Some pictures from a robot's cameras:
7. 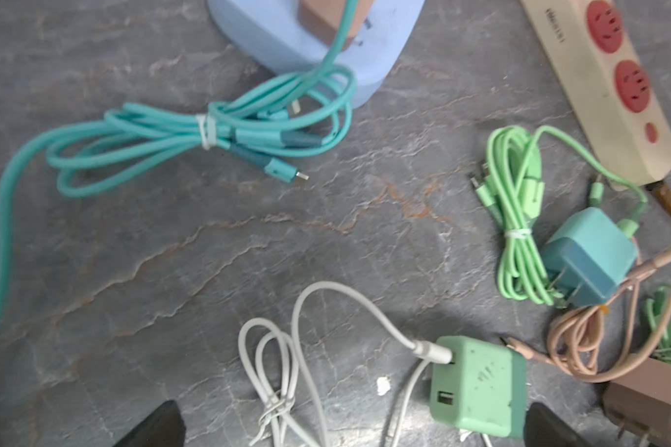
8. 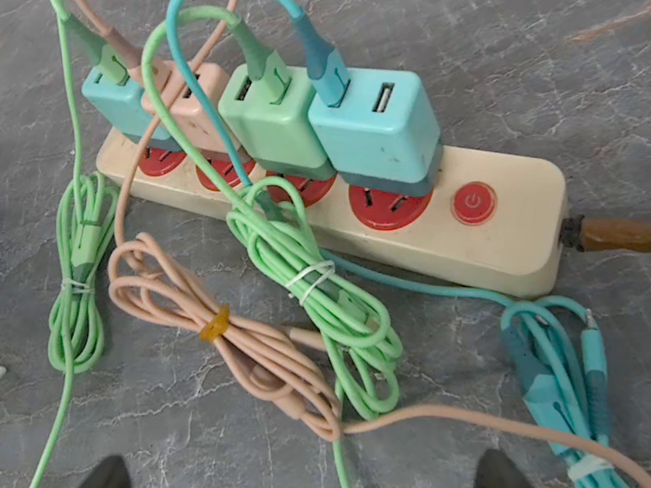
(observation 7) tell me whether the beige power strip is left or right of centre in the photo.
right
